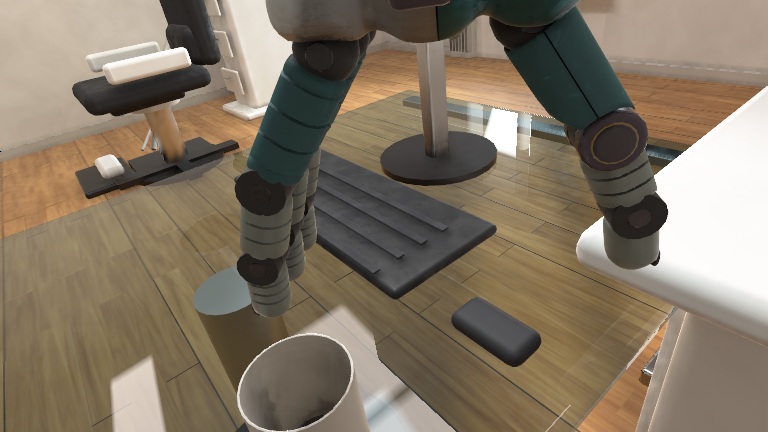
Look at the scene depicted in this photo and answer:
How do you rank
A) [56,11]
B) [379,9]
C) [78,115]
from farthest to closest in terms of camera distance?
[78,115]
[56,11]
[379,9]

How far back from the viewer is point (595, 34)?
395.4cm

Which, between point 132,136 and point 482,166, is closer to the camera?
point 482,166

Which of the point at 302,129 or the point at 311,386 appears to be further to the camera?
the point at 311,386

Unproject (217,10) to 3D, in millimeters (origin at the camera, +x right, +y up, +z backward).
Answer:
(-1413, 1744, -3655)

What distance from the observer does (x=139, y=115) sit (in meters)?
4.555

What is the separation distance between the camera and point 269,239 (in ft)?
0.803

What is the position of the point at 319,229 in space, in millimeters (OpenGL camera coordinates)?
(-117, -24, -779)

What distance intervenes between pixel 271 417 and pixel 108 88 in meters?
2.870

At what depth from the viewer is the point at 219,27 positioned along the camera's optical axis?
3920mm

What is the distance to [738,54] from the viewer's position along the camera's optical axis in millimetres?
3221

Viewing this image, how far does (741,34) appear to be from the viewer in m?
3.160

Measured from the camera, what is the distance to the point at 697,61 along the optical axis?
3.437m

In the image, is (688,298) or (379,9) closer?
(379,9)

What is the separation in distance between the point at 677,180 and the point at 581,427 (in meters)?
0.931

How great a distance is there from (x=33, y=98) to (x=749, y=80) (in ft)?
19.693

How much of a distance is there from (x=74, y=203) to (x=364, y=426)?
130.80 inches

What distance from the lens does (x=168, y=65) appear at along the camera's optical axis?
106.59 inches

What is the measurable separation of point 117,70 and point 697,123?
3.608m

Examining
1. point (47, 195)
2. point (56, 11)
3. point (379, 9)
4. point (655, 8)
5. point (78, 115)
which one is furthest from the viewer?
point (78, 115)

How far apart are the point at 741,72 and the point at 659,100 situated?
2.166 ft

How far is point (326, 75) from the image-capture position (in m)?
0.192

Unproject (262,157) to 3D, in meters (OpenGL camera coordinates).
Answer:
(-0.061, 0.029, -0.216)
